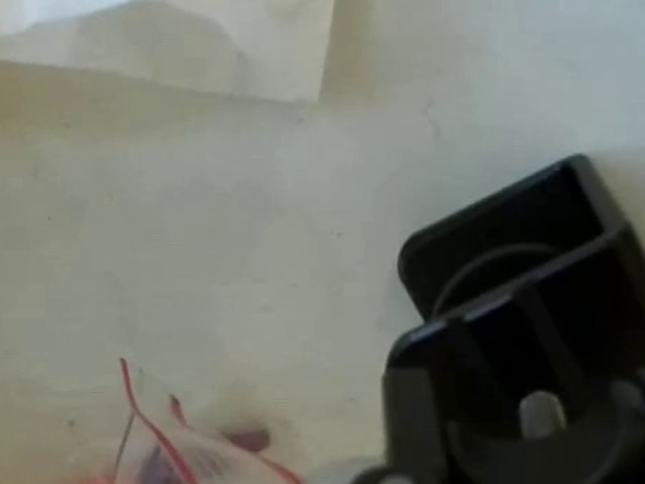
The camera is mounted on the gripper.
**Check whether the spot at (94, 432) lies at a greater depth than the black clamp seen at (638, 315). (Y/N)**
Y

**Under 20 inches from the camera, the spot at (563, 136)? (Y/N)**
Y

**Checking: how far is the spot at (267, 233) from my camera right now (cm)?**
The depth is 26.6 centimetres.

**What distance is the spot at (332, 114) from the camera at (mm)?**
Somewhere near 256 millimetres.

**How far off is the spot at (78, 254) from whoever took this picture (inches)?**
About 10.7 inches from the camera.

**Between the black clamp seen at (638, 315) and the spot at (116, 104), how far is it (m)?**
That's roughly 0.137 metres.

